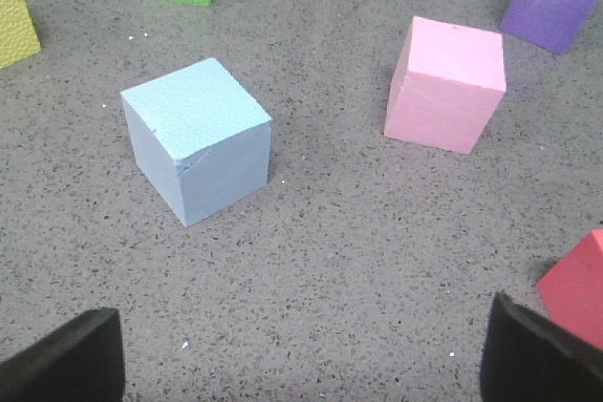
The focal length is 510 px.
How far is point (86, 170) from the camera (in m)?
0.322
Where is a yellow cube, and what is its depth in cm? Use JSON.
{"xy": [0, 28], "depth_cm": 34.4}
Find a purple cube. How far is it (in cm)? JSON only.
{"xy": [547, 18], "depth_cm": 43.4}
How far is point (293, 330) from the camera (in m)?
0.277
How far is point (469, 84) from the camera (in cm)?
32.0
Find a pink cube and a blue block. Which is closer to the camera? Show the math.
Pink cube: pixel (447, 86), depth: about 32.4 cm
Blue block: pixel (200, 132), depth: about 27.0 cm
Compare the depths: 27.0 < 32.4
Closer: blue block
